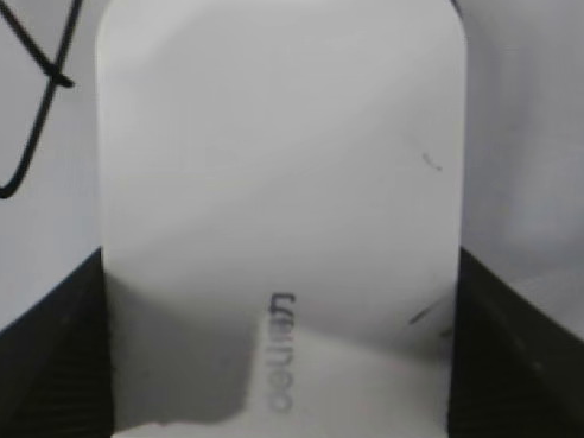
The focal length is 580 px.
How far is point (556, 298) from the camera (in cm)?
13.7
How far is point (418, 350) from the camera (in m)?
0.100
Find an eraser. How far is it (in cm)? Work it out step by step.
Pixel: (281, 131)
Edge pixels: (101, 210), (461, 210)
Size in pixels = 461 − 101 = 360 px
Real size ≈ 6.0 cm
Depth = focal length × real size ÷ size in pixels = 580 × 6.0 ÷ 360 = 9.7 cm
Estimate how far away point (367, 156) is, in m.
0.095
